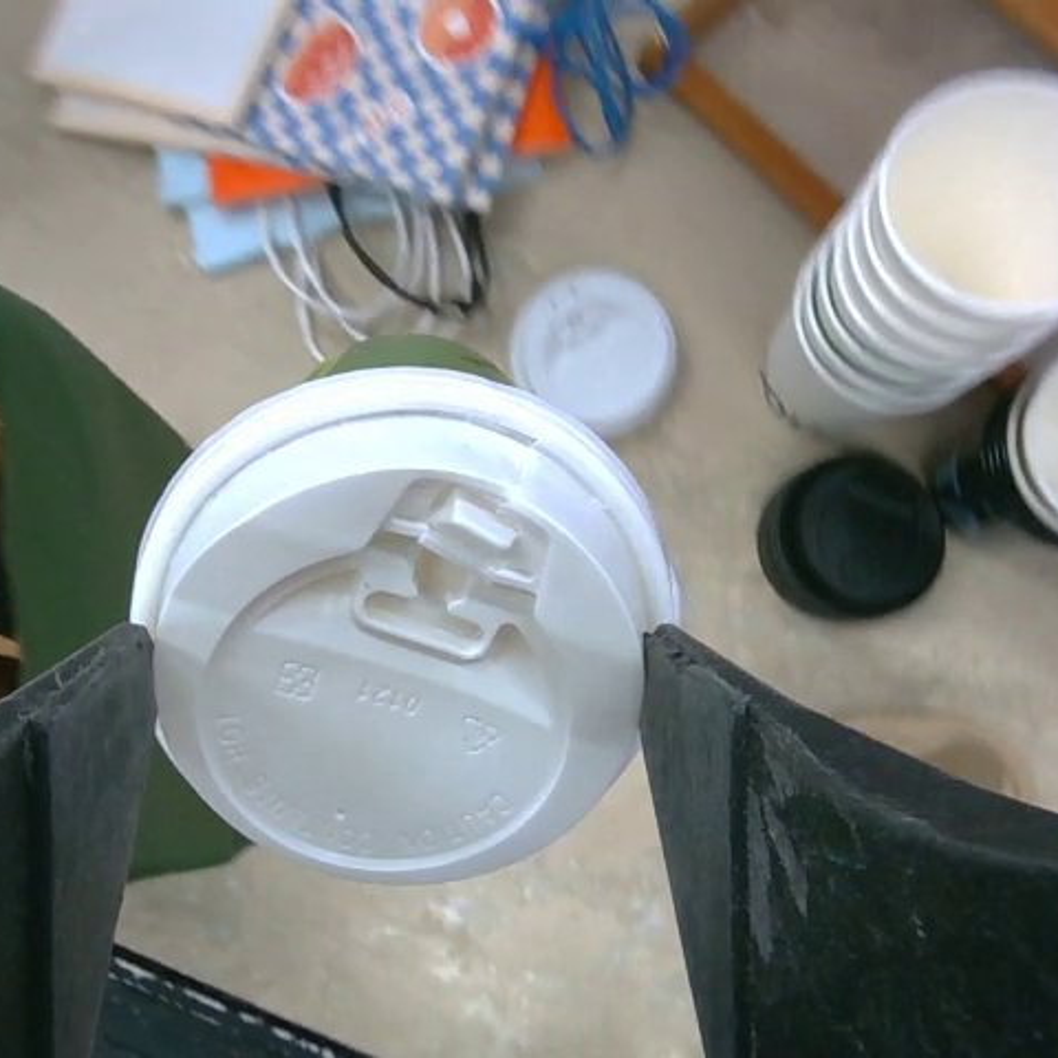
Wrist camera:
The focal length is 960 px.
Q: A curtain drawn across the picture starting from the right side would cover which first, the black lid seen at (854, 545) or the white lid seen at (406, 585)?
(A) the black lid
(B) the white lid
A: (A) the black lid
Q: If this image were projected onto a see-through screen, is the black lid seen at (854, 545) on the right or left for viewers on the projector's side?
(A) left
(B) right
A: (B) right
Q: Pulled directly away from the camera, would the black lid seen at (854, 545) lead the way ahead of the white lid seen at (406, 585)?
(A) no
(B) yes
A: (B) yes
